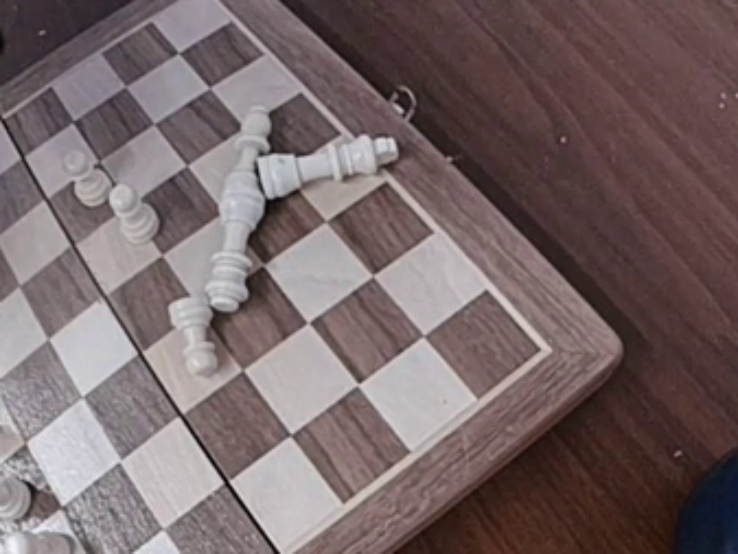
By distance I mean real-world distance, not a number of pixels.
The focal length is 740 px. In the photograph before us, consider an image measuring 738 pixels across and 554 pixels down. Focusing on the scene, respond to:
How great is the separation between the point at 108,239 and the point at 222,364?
0.253 ft

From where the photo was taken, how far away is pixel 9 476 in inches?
10.08

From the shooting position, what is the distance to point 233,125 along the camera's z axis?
0.315 metres

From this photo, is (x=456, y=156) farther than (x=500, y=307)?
Yes

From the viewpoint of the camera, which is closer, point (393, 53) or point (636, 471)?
point (636, 471)

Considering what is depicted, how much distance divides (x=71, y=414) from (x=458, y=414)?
0.476ft

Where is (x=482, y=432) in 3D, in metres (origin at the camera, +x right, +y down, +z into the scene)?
(0.039, 0.053, 0.250)

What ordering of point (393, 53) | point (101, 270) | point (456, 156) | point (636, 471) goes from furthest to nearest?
1. point (393, 53)
2. point (456, 156)
3. point (101, 270)
4. point (636, 471)

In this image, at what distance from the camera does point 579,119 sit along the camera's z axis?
334 millimetres

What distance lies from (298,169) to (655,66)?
0.191 m

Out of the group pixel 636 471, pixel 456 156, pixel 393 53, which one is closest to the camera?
pixel 636 471

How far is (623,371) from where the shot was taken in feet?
0.924

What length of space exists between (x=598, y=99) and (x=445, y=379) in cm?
16.7

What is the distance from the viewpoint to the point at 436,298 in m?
0.273

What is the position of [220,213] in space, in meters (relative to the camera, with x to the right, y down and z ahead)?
(-0.060, -0.026, 0.296)

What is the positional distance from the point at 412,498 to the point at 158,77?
0.222m

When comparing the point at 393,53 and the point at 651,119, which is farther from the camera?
the point at 393,53

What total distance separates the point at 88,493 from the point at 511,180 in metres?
0.216

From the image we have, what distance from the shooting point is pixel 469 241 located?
28.3cm

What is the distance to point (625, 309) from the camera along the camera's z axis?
11.51 inches

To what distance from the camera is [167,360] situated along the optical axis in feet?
0.887

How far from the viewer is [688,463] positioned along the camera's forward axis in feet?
0.865

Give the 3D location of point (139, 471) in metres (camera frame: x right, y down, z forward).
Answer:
(-0.083, 0.069, 0.253)
